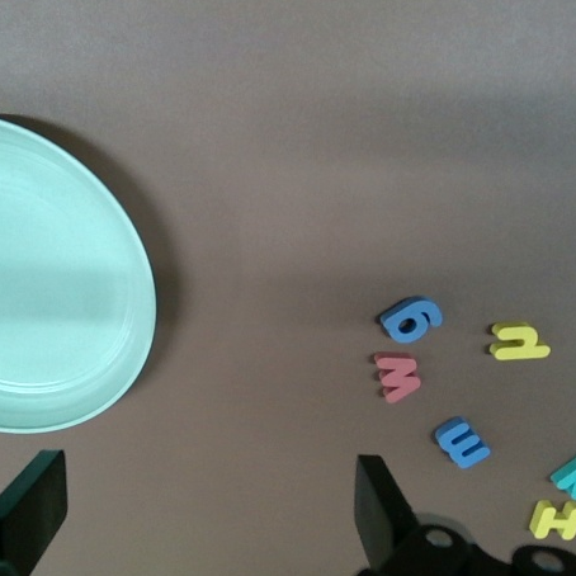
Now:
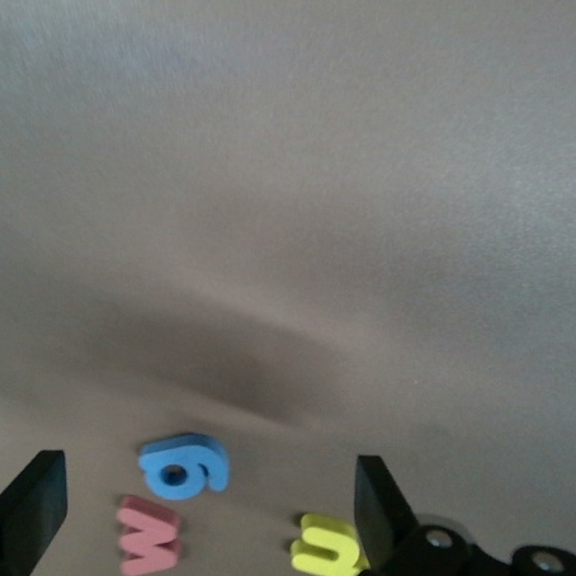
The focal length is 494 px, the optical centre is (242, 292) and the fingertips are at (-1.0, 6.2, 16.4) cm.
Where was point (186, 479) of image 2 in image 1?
[415, 325]
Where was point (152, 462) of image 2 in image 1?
[391, 322]
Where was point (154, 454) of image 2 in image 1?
[391, 317]
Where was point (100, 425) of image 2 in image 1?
[351, 312]
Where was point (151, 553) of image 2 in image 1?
[403, 382]
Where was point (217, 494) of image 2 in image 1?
[437, 328]
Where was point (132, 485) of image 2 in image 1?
[381, 342]
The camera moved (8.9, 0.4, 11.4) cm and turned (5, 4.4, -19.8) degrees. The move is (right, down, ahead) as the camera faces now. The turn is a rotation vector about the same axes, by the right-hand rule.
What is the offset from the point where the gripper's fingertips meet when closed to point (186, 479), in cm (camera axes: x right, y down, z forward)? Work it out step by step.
In image 1: (415, 325)
Lens distortion: small
Without the rotation = (415, 325) rotated by (-5, -4.4, 19.8) degrees = (348, 417)
Shift in x = 348 - 186 = 162 px
Pixels from centre = 348 - 242 = 106 px
Depth = (focal length * move right - pixels from centre * move ahead) / shift = (494 * 8.9 - 106 * 11.4) / 162 = (4396.6 - 1208.4) / 162 = 3188.2 / 162 = 19.7 cm
Right of the camera = (x - centre x) * depth / focal length = (186 - 242) * 19.7 / 494 = -2.2 cm
Down from the camera = (y - centre y) * depth / focal length = (479 - 292) * 19.7 / 494 = 7.5 cm
From the fingertips = (right, down, depth) - fingertips = (-2.2, 7.5, 19.7) - (-1.0, 6.2, 16.4) = (-1.2, 1.3, 3.3) cm
Is that point where the fingertips would close? no
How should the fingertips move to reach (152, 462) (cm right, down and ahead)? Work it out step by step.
In image 1: (391, 322)
Lens distortion: small
Without the rotation = (391, 322) rotated by (-5, -4.4, 19.8) degrees = (327, 406)
Shift in x = 327 - 152 = 175 px
Pixels from centre = 327 - 242 = 85 px
Depth = (focal length * move right - pixels from centre * move ahead) / shift = (494 * 8.9 - 85 * 11.4) / 175 = (4396.6 - 969) / 175 = 3427.6 / 175 = 19.6 cm
Right of the camera = (x - centre x) * depth / focal length = (152 - 242) * 19.6 / 494 = -3.6 cm
Down from the camera = (y - centre y) * depth / focal length = (462 - 292) * 19.6 / 494 = 6.7 cm
From the fingertips = (right, down, depth) - fingertips = (-3.6, 6.7, 19.6) - (-1.0, 6.2, 16.4) = (-2.6, 0.5, 3.2) cm
Is that point where the fingertips would close? no
